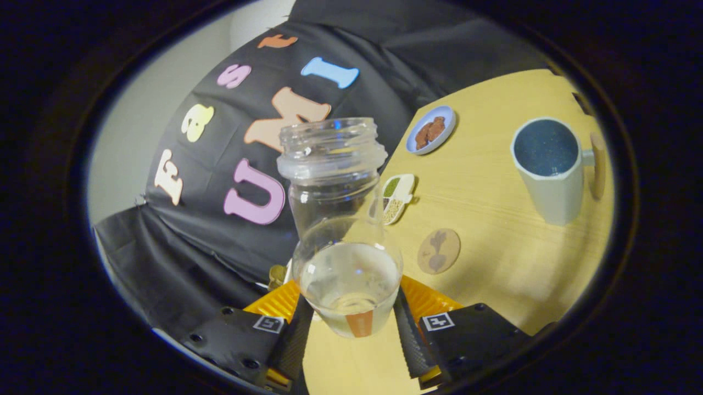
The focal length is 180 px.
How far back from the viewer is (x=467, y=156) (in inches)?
11.92

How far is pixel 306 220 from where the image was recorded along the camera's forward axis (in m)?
0.08

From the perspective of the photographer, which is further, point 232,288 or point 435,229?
point 232,288

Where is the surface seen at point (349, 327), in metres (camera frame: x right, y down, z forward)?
(-0.005, 0.096, 0.095)

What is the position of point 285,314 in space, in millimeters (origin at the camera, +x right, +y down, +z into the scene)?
(-40, 72, 78)

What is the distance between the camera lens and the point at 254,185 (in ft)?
2.22

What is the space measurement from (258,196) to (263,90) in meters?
0.59

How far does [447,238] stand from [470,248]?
49 millimetres

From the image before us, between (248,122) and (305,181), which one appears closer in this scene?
(305,181)

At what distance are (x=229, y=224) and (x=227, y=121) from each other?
564mm

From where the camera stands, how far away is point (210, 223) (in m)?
0.67

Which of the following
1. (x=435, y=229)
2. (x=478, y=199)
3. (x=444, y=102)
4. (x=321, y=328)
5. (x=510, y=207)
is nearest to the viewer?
(x=510, y=207)

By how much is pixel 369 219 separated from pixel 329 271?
35mm

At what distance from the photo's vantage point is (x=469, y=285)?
0.553 feet

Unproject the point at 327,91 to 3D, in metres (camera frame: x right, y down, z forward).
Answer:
(-0.130, -0.572, 0.638)

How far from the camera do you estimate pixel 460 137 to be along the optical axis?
35.0 cm

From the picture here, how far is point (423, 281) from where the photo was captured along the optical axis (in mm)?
235

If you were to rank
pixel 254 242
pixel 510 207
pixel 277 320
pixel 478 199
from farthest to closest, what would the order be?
pixel 254 242 → pixel 478 199 → pixel 510 207 → pixel 277 320

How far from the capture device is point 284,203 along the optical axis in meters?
0.71

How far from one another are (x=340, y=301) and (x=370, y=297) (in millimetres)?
16

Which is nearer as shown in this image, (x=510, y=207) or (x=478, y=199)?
(x=510, y=207)

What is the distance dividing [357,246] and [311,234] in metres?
0.02

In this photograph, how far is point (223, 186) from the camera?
0.65m
